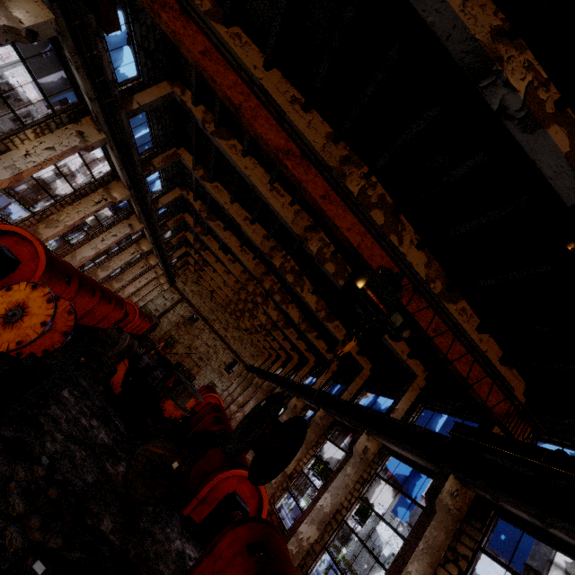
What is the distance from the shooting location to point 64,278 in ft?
36.3

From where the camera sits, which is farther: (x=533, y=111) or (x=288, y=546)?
(x=288, y=546)

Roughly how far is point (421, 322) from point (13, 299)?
1082 cm

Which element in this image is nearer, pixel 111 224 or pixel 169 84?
pixel 169 84

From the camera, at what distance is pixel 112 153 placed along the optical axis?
12.4 m

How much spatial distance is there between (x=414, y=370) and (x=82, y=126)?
1743cm

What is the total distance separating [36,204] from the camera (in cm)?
3825

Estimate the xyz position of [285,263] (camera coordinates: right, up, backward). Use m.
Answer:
(-0.14, 1.46, -17.58)

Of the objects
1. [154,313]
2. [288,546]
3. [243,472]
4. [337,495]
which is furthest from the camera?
[154,313]

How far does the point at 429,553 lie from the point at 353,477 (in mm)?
4406

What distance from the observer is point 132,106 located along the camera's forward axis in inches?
466

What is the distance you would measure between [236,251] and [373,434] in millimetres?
14946

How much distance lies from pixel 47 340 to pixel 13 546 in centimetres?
536

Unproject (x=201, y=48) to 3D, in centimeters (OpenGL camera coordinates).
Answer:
(-211, 590, -708)

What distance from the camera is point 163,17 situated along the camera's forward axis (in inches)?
273

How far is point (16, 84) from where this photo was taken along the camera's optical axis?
1049 inches

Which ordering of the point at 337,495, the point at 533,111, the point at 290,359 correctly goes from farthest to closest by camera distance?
the point at 290,359
the point at 337,495
the point at 533,111

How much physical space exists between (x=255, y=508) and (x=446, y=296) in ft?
31.9

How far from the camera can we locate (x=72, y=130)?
10969 millimetres

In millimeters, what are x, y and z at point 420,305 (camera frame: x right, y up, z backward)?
(3520, -489, -7637)

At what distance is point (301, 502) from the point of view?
45.2 meters

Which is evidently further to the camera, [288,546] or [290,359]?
[290,359]

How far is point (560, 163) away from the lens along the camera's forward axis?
4.98 meters
